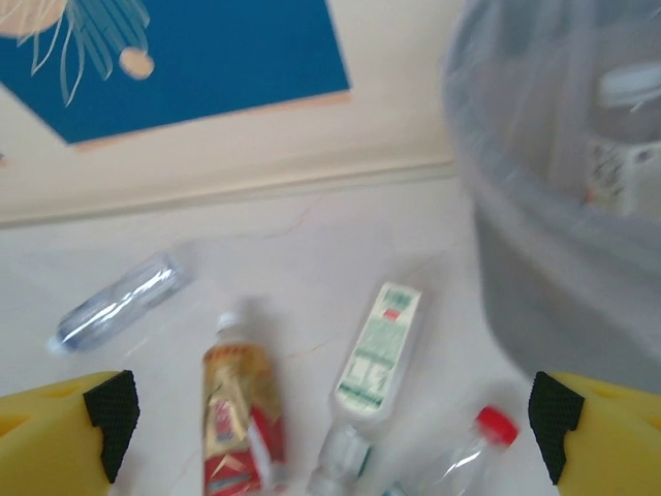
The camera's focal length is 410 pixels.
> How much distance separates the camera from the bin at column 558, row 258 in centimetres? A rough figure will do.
18
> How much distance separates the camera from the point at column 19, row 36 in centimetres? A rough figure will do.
43
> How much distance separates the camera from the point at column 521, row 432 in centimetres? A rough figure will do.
35
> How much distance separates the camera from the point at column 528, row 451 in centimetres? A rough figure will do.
34
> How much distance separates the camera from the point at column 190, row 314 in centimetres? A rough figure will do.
52
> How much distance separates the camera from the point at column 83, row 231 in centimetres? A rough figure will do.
66
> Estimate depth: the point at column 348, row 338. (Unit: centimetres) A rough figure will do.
44
